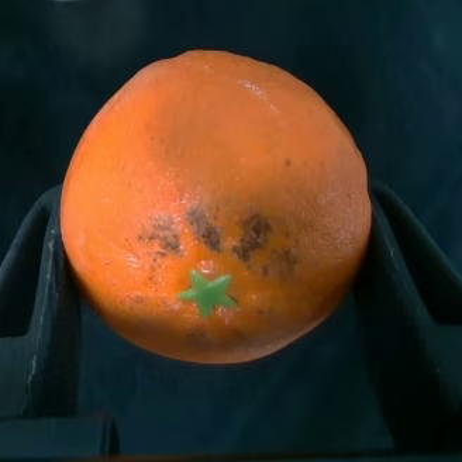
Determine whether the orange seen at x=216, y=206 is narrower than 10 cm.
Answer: yes
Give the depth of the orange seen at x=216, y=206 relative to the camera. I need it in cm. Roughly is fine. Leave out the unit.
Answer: 8
